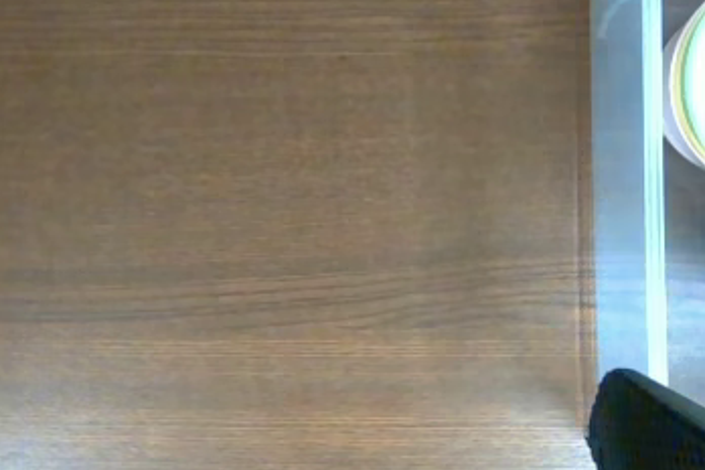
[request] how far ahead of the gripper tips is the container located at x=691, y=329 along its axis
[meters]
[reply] 0.246
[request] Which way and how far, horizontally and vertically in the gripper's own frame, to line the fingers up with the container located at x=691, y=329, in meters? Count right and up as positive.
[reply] +0.247, -0.186
